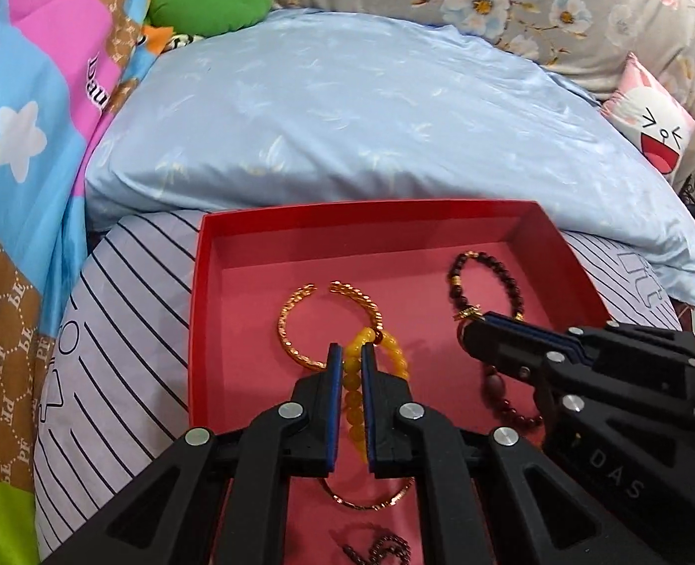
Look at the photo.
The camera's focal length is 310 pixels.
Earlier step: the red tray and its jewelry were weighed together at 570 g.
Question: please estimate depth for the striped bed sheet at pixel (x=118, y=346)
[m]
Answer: 0.150

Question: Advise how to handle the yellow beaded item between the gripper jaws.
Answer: Grip it gently and avoid pulling hard so the string of beads doesn't break.

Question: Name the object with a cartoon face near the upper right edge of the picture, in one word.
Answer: Pillow

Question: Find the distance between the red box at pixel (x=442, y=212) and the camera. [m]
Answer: 0.191

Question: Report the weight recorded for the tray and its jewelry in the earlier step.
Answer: The tray and its jewelry weighed 570 g together.

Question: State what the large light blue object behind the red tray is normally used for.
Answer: Resting the head while sleeping

